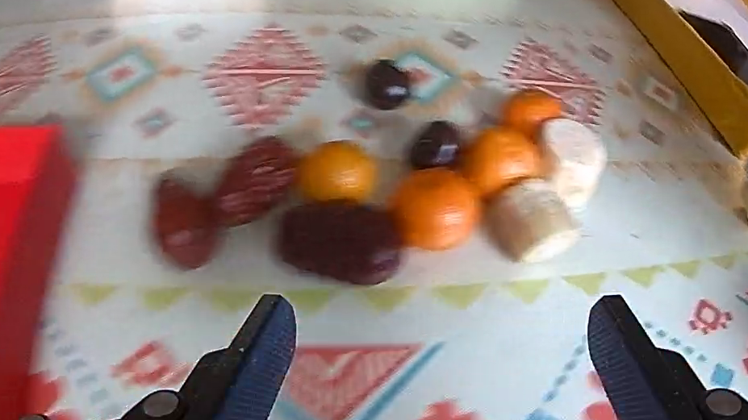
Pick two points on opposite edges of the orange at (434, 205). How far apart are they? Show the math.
Real span ≈ 3.4 cm
Endpoints: (420, 170), (451, 247)
Span in the image = √((451 − 420)² + (247 − 170)²) = 83 px
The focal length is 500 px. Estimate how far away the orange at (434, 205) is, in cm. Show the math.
Depth = focal length × real span / span in the image = 500 × 3.4 / 83 = 20.5 cm
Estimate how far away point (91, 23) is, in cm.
27.9
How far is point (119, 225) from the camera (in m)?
0.186
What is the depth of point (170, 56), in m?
0.268
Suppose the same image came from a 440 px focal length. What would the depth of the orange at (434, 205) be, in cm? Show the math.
Depth = focal length × real span / span in the image = 440 × 3.4 / 83 = 18.0 cm
